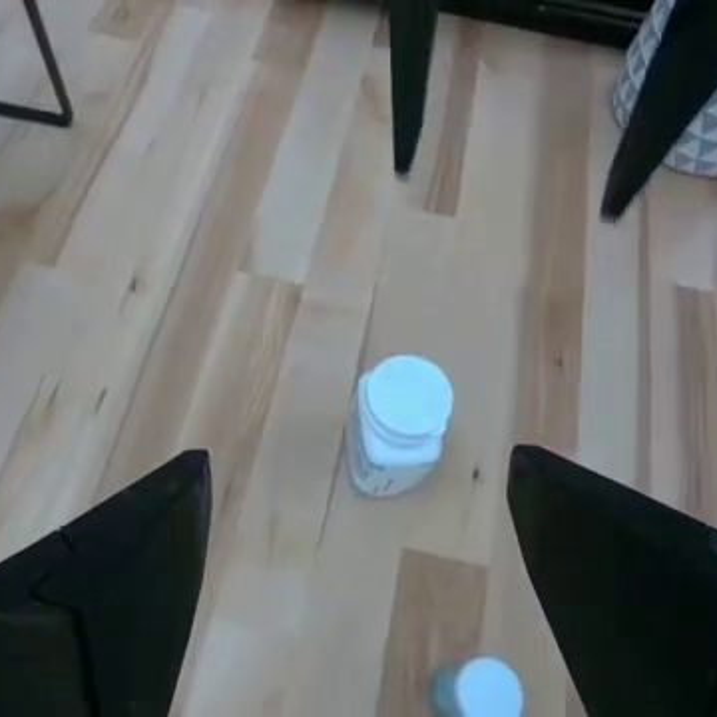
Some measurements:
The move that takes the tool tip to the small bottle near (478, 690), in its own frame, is 6 centimetres to the right, 15 centimetres down and 10 centimetres forward.
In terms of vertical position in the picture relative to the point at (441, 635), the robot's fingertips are further up.
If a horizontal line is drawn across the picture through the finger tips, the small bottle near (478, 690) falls below it.
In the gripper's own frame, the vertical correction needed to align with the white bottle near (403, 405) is 6 centimetres down.
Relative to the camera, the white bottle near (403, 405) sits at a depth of 29 centimetres.
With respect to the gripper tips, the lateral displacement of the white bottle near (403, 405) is 3 centimetres to the right.
